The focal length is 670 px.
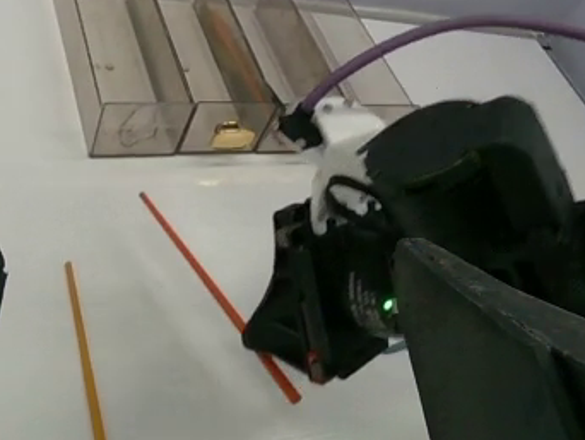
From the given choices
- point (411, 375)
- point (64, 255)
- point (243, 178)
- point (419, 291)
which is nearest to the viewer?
point (419, 291)

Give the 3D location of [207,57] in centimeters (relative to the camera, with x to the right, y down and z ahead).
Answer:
(-8.9, -17.0, 68.7)

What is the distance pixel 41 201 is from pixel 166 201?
10.3 cm

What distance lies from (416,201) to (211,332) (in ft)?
0.87

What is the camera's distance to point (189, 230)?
0.55 m

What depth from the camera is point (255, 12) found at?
0.76 meters

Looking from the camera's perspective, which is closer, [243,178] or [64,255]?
[64,255]

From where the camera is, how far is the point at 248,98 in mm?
658

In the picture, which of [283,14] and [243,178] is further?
[283,14]

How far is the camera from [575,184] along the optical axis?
80.9cm

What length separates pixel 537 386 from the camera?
0.291ft

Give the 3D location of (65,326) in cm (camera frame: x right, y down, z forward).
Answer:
(-15.8, 7.4, 45.6)

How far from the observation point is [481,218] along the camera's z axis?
285 millimetres

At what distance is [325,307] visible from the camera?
367mm

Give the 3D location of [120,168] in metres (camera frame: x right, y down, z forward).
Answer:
(-0.146, -0.043, 0.556)

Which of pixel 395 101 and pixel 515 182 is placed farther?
pixel 395 101

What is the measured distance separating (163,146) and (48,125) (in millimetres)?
99

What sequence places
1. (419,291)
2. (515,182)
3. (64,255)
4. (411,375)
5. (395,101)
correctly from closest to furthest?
(419,291) → (515,182) → (64,255) → (411,375) → (395,101)

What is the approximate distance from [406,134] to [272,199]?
0.32 meters

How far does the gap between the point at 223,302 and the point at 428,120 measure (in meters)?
0.27

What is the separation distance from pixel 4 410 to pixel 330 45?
1.757 feet

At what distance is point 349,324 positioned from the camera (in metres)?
0.37

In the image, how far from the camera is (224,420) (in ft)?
1.53
